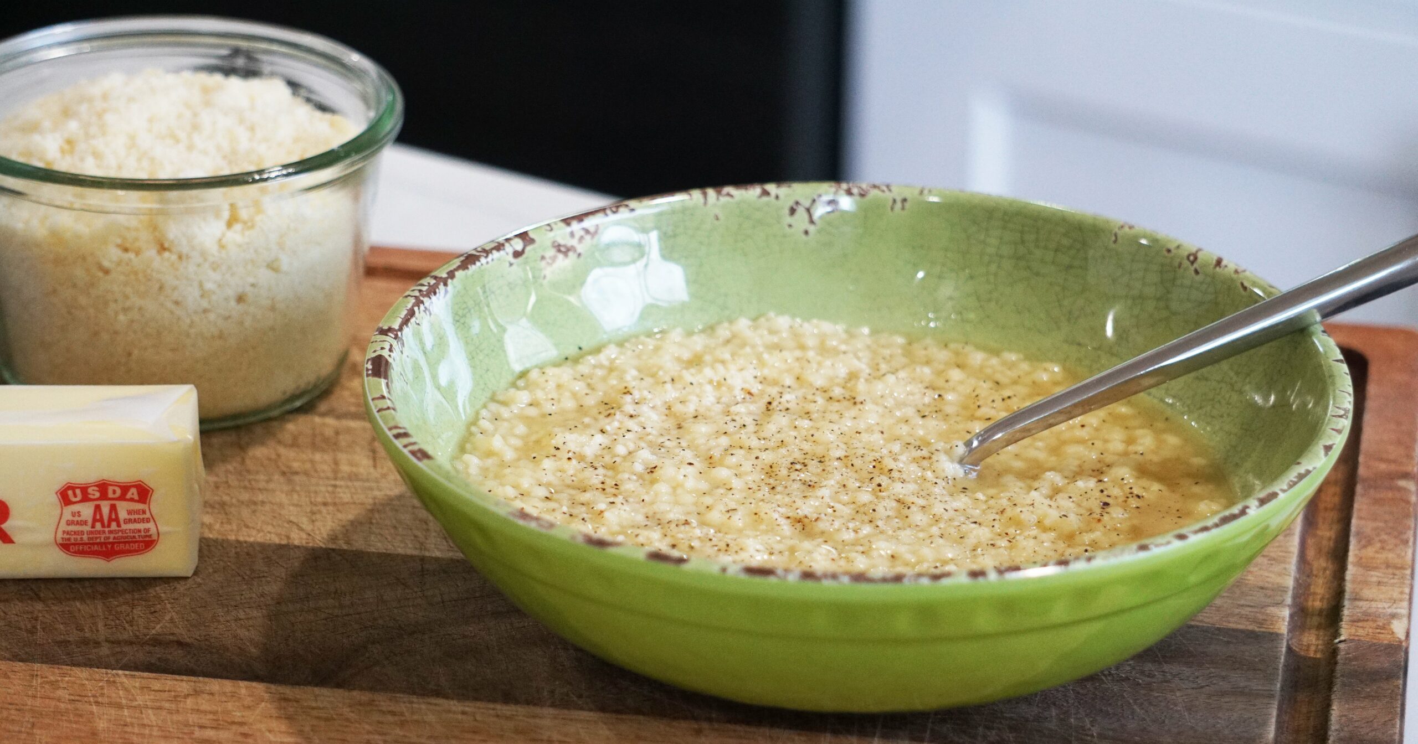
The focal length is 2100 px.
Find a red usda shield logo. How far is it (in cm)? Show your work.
Location: (105, 519)
Opposite edges: (54, 527), (152, 517)
Span in the image = sqrt((152 - 54)^2 + (527 - 517)^2) = 99 px
Real span ≈ 2.1 cm
Distance from the camera = focal length * real span / span in the image = 2100 * 2.1 / 99 = 44.5 cm
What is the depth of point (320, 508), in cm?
48.3
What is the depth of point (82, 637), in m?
0.439
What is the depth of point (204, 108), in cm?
52.3
